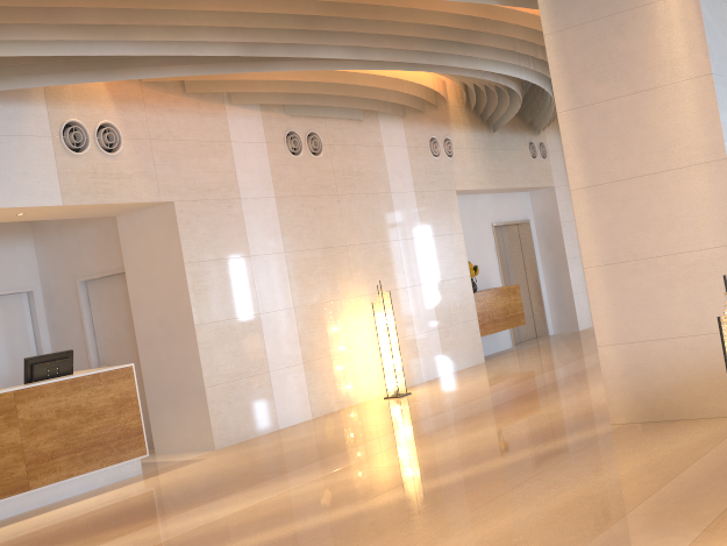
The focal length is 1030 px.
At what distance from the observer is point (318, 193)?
12670 mm

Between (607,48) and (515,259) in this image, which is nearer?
(607,48)

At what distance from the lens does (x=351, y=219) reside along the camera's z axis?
13.2 m

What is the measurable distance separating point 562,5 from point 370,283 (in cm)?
590

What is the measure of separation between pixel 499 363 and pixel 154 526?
26.9 ft

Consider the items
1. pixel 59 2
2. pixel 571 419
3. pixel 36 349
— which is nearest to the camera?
pixel 59 2

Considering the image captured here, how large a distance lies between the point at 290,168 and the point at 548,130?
746 centimetres

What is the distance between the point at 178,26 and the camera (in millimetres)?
8289

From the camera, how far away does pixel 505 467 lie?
281 inches

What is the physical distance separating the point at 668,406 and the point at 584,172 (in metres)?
1.91

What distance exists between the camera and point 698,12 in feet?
24.4

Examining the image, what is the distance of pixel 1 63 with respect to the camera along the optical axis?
848 cm

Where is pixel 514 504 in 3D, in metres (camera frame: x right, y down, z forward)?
(0.88, 1.35, 5.99)

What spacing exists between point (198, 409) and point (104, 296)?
204cm

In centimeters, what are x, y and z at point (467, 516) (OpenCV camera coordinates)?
(60, 140, 592)

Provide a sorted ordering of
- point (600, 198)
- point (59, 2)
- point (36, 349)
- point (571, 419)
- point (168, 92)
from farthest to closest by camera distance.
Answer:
point (36, 349), point (168, 92), point (571, 419), point (600, 198), point (59, 2)

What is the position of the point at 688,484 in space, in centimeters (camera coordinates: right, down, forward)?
(182, 119, 574)

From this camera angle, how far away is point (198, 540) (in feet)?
21.4

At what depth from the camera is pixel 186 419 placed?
10.9 metres

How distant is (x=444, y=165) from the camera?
50.0ft

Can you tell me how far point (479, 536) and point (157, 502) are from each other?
3.57 m

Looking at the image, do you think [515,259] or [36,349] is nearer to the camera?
[36,349]

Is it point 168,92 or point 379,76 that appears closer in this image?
point 168,92
